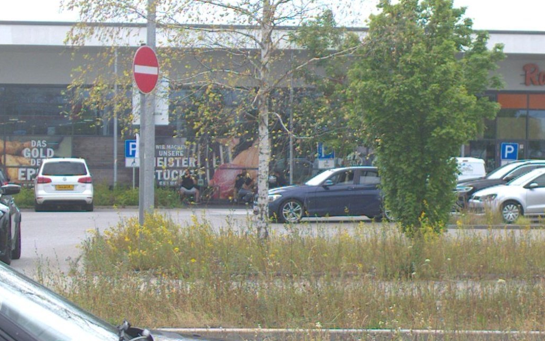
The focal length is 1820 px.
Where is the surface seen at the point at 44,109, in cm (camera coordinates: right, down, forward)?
(-863, -228, 6895)

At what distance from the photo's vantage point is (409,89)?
96.5 feet

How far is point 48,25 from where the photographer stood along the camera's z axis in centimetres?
6444

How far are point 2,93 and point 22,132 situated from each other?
5.30 feet

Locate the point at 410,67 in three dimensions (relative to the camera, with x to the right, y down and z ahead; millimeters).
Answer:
(2252, -1664, 29788)

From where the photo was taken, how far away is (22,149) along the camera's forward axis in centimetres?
6882

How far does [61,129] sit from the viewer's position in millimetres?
68959

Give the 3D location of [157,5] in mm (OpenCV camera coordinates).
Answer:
(-1531, -2167, 24200)

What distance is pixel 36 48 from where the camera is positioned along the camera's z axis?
219ft

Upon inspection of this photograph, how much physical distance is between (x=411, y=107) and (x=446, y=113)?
0.57m

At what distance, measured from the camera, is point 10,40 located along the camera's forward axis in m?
64.3

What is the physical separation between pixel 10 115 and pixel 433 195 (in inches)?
1619

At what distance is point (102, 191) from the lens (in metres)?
57.6

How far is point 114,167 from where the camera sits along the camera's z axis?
6936 cm

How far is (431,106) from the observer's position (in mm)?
28856
